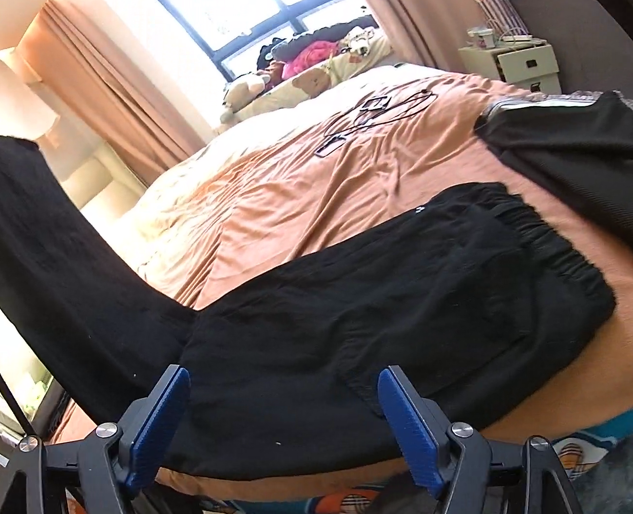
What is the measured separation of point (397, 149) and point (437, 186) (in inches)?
4.93

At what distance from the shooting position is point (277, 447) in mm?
178

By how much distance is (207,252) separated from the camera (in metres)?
0.493

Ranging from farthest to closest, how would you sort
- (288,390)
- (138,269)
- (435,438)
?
1. (138,269)
2. (288,390)
3. (435,438)

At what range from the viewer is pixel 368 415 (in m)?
0.176

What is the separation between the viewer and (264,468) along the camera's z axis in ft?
0.552

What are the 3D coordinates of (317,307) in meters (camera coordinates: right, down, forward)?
(0.001, 0.043, 0.261)

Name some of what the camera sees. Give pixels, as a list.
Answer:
- black pants [385, 313]

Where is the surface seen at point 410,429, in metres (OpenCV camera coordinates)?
(0.030, 0.052, 0.080)

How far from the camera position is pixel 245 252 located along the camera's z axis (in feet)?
1.400

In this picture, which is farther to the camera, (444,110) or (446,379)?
(444,110)

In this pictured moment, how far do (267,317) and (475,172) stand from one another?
0.954ft

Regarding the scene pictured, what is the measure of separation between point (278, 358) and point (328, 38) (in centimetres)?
139.1

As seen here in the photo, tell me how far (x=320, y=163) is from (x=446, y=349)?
16.08 inches

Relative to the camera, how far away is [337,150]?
1.688 ft

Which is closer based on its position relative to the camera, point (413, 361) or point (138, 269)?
point (413, 361)

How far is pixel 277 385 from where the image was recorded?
0.220 m

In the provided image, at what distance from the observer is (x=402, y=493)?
161 mm
